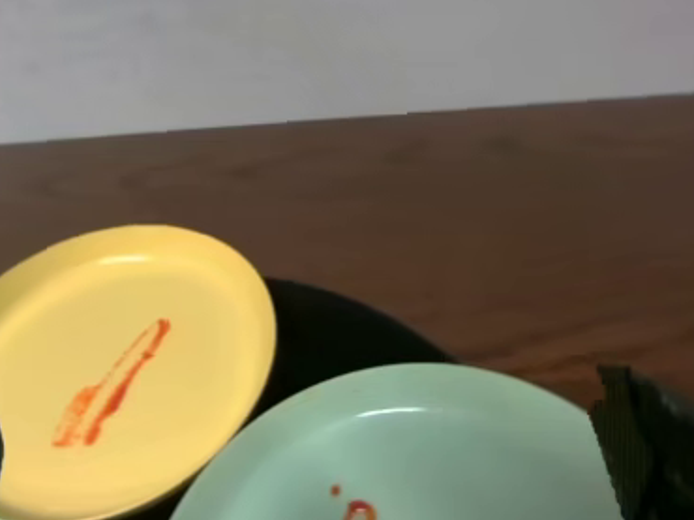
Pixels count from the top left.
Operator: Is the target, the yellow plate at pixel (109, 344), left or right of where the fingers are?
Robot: Left.
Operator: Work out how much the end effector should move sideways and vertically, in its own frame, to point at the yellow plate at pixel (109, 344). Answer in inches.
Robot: 3.8 in left / 5.4 in down.
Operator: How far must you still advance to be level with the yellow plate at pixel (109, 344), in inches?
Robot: About 8.0 in.
